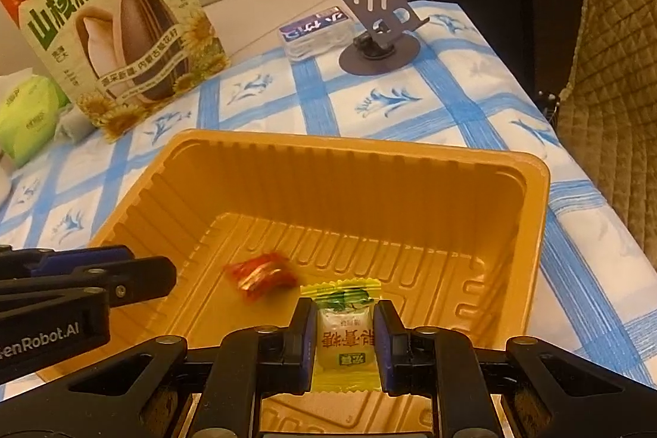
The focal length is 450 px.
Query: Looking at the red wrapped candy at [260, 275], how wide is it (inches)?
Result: Approx. 1.0 inches.
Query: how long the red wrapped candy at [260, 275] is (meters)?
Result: Approx. 0.041 meters.
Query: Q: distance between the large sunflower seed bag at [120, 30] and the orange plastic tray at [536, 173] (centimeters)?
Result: Approx. 45.5 centimeters.
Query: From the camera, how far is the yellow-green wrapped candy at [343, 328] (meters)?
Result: Approx. 0.128 meters.
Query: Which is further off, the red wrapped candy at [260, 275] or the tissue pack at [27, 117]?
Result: The tissue pack.
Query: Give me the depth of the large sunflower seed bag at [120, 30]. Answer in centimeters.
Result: Approx. 43.5 centimeters.
